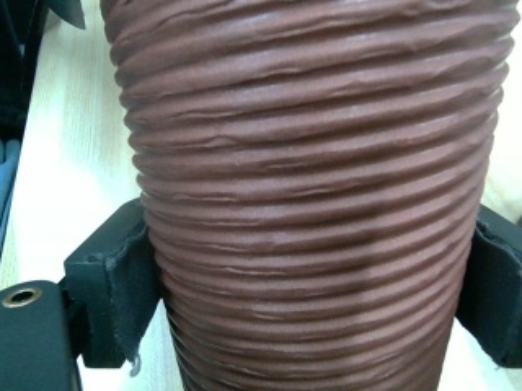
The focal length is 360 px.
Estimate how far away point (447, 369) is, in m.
0.157
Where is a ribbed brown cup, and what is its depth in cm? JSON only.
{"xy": [315, 181], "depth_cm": 5.0}
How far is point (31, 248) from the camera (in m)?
0.201
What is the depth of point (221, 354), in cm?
6.5
